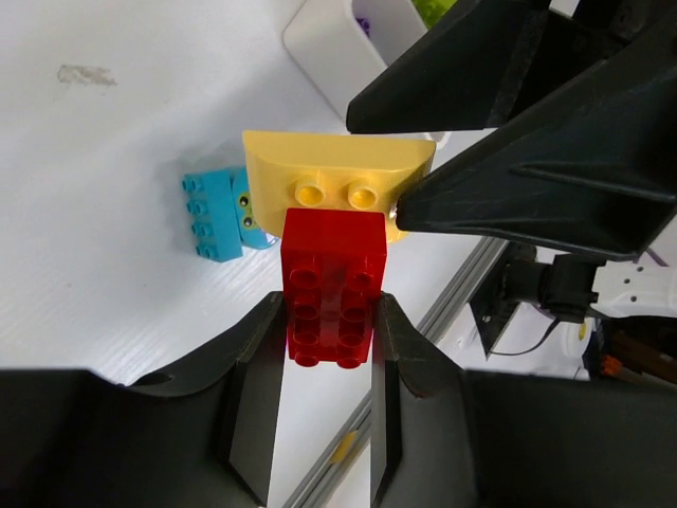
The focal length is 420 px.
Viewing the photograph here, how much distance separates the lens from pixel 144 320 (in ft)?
0.959

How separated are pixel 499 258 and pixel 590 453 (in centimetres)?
61.9

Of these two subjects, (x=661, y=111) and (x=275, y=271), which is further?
(x=275, y=271)

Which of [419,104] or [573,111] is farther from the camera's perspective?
[419,104]

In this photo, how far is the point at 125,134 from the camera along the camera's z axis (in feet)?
0.884

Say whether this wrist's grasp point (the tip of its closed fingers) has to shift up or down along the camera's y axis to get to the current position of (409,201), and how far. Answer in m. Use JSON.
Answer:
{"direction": "up", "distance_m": 0.033}

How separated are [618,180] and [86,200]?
27.8 centimetres

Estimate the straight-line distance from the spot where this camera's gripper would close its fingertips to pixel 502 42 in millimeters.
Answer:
125

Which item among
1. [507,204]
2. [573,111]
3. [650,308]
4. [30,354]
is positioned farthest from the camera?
[650,308]

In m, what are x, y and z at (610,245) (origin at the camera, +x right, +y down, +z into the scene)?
(0.091, -0.004, 0.137)

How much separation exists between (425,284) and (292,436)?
453 millimetres

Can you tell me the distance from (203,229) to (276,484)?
24.2 centimetres

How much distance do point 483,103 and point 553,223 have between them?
70 millimetres

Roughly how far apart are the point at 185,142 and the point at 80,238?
0.096 metres

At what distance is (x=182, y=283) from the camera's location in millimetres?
307

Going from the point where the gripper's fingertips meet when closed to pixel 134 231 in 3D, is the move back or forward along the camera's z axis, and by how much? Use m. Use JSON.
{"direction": "forward", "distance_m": 0.132}

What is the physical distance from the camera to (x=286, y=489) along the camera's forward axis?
0.079 m

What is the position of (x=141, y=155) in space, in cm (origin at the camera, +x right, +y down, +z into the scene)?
(-13.3, -6.9, 27.8)

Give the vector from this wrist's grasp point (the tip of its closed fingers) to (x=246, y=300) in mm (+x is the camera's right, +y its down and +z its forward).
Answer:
(-70, 19, 197)

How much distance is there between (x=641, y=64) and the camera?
0.102 metres

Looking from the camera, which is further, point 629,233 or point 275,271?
point 275,271

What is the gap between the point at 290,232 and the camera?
0.125 meters

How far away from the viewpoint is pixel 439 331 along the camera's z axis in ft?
1.765

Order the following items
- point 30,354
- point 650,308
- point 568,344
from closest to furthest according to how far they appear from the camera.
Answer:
point 30,354 < point 650,308 < point 568,344

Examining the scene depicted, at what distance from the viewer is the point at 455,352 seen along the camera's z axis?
1.858ft

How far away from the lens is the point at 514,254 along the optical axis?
2.093ft

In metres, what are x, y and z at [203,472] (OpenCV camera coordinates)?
(-0.013, 0.021, 0.040)
